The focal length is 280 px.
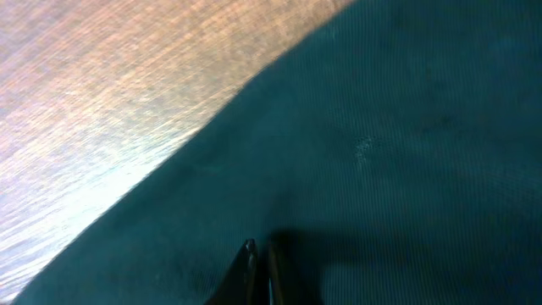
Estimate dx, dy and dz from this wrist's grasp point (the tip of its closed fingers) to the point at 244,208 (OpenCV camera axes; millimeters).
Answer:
(-10, -12, 17)

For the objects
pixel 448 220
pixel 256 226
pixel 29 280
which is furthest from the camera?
pixel 29 280

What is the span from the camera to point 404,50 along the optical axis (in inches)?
3.83

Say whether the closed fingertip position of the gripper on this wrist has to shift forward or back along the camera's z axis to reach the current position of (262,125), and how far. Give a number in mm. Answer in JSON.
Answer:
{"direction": "forward", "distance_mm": 18}

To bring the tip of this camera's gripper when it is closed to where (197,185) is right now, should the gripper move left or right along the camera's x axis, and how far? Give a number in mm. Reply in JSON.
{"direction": "left", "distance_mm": 31}

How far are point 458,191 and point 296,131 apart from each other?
0.192 feet

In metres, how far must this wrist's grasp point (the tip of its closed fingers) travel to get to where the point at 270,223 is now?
0.01

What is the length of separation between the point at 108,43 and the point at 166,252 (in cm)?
11.4

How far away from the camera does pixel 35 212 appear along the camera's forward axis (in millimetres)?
153

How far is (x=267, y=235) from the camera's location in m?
0.11

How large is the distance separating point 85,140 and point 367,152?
0.464ft

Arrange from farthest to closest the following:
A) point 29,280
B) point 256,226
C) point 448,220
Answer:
point 29,280 → point 256,226 → point 448,220

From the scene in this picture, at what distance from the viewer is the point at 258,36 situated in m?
0.12

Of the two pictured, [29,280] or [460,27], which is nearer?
[460,27]

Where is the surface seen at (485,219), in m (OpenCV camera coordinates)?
(0.068, 0.021, 0.084)

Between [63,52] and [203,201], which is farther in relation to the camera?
[63,52]

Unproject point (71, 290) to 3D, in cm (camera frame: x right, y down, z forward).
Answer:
(-9.8, 6.9, 13.6)

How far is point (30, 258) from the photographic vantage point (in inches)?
5.90

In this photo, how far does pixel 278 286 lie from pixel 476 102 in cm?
8.5

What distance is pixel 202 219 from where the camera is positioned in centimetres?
11.7

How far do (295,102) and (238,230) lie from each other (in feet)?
0.18

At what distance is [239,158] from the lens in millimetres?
115

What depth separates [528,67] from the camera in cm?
8.3

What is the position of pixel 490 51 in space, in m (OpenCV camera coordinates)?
(0.071, -0.032, 0.087)

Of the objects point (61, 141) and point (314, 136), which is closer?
point (314, 136)

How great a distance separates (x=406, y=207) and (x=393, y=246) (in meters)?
0.01

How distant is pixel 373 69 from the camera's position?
0.330ft
